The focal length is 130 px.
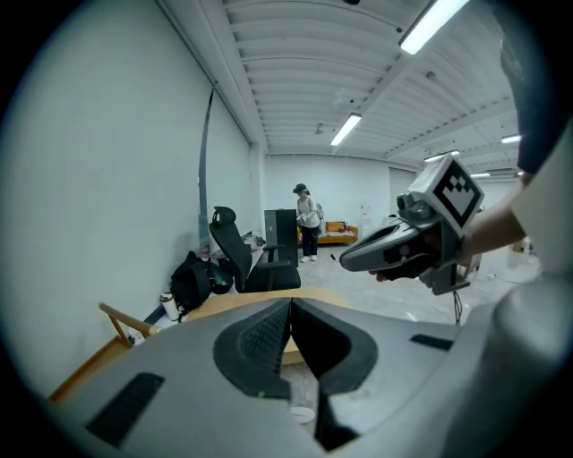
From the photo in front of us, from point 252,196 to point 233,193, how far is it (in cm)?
103.8

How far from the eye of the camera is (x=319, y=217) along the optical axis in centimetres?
266.3

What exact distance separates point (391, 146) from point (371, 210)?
2.119m

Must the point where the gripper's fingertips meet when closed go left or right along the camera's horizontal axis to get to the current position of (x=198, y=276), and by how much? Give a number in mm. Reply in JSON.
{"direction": "left", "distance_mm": 582}

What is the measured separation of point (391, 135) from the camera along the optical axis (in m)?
2.505

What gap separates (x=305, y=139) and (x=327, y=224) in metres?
2.519

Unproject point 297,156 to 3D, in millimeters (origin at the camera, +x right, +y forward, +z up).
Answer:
(316, 3869, 2268)

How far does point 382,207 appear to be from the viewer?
12.912 ft

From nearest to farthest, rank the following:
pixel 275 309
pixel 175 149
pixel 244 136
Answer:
pixel 275 309, pixel 175 149, pixel 244 136

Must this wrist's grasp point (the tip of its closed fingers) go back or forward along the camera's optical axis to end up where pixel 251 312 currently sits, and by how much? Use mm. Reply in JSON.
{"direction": "back", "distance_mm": 34}

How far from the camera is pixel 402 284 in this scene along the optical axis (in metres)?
1.541

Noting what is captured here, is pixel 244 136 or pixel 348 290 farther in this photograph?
pixel 244 136

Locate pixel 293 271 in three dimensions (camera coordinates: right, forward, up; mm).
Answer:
(55, 1268, -409)

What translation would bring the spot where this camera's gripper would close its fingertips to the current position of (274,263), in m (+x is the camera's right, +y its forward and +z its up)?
(-0.104, 0.861, -0.198)

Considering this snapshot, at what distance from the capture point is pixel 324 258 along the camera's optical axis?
285.9 cm

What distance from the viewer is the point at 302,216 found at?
8.697 feet

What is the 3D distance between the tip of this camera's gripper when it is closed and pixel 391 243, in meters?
0.109

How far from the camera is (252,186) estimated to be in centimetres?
300.6

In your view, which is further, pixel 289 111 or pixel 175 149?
pixel 289 111

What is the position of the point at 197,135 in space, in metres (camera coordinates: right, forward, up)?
(-0.891, 1.032, 0.931)

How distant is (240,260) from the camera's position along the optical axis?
1.119 meters

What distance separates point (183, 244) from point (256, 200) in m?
2.227

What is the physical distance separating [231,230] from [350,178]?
13.076 ft

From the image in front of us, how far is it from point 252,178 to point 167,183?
2369 mm

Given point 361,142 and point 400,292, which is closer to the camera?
point 400,292

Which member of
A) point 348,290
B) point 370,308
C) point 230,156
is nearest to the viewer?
point 370,308

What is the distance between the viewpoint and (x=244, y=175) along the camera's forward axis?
8.493 ft
